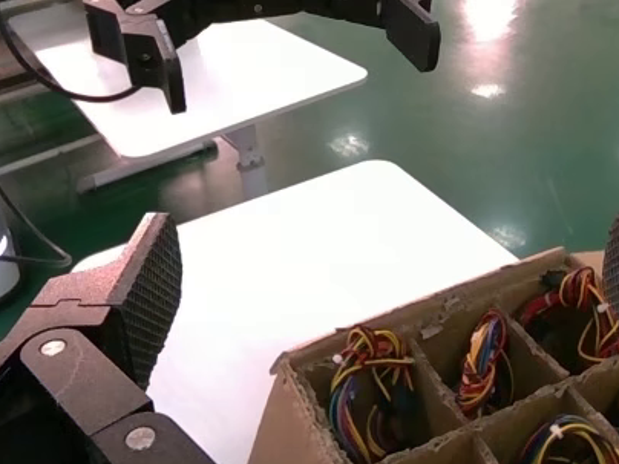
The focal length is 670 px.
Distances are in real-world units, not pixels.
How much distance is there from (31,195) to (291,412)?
1.985m

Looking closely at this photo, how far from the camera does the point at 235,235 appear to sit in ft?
3.388

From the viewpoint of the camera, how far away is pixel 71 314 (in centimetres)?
11.5

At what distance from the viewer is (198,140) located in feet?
4.139

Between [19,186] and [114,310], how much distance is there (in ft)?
7.670

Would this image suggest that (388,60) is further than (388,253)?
Yes

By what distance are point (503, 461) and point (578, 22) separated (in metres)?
2.990

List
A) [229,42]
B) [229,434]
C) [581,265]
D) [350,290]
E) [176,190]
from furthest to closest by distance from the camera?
1. [176,190]
2. [229,42]
3. [350,290]
4. [229,434]
5. [581,265]

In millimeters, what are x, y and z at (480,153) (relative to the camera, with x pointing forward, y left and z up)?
(2204, -574, 263)

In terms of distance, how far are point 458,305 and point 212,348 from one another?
421mm

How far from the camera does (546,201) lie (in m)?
1.965

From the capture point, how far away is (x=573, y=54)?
271.2 centimetres

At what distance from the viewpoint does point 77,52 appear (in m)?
1.701

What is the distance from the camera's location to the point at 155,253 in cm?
13.8

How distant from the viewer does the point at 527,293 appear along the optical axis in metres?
0.531

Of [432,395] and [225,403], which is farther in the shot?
[225,403]

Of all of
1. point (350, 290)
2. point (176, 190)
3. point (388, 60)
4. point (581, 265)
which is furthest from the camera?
point (388, 60)

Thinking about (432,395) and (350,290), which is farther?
(350,290)

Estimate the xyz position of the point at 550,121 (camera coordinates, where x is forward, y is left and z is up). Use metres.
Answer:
(2.318, -0.861, 0.394)

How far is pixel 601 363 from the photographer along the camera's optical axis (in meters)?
0.467

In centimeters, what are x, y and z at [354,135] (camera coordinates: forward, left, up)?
(238.6, -16.5, 34.9)

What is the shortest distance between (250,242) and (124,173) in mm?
1380

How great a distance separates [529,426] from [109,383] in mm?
402
